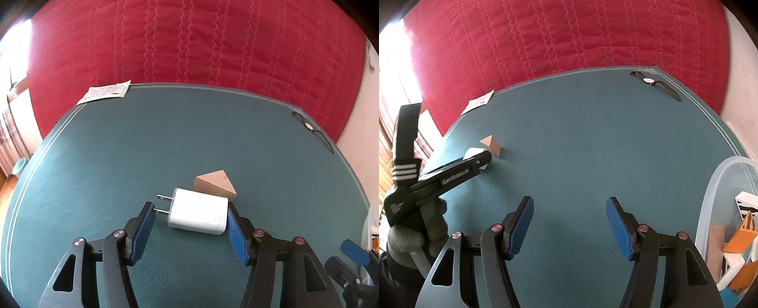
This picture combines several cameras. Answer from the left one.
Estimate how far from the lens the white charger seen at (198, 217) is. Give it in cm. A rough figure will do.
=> It's roughly 10 centimeters from the lens.
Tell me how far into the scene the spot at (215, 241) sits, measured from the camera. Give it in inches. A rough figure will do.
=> Approximately 5 inches.
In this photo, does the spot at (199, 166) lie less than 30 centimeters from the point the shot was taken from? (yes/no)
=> yes
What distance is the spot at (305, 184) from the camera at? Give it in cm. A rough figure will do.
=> 17 centimeters.
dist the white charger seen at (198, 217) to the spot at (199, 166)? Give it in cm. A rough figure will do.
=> Close to 8 centimeters.
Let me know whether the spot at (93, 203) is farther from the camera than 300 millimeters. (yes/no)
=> no
